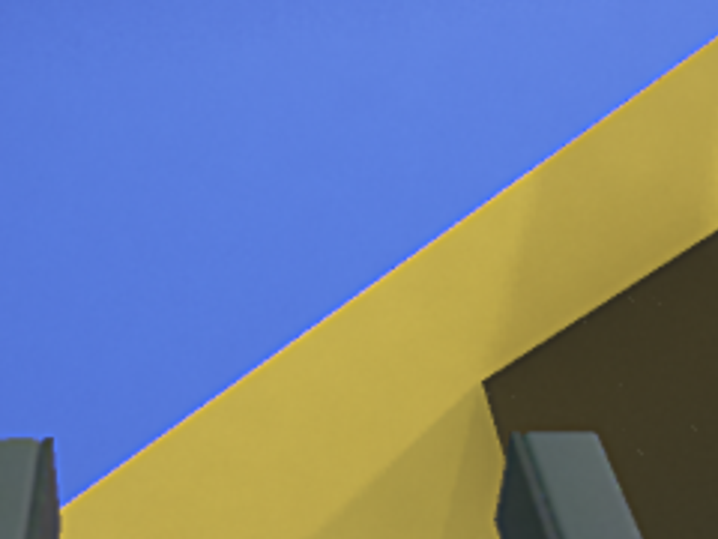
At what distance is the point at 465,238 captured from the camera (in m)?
1.564

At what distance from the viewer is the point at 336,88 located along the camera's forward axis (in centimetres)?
43.7

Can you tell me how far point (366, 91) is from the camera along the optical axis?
439 mm

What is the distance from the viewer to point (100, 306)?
489 millimetres
